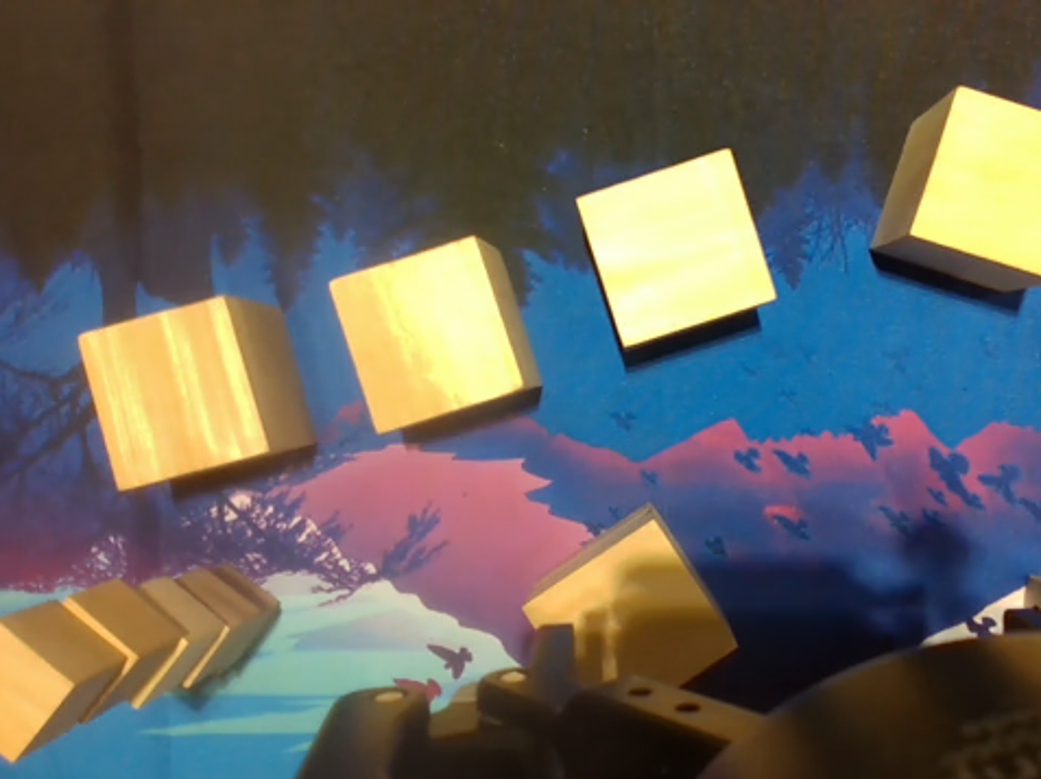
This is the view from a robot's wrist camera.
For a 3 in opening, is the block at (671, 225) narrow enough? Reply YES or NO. YES
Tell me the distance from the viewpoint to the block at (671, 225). 367 mm
